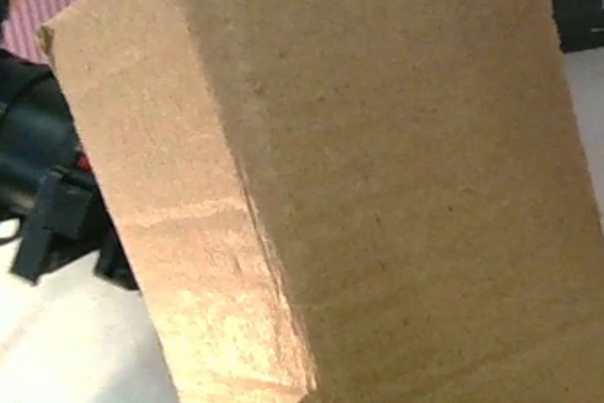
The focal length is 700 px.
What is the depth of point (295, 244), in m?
0.079
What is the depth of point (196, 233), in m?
0.093
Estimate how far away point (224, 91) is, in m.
0.076
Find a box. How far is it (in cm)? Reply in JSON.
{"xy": [418, 158], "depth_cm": 8.7}
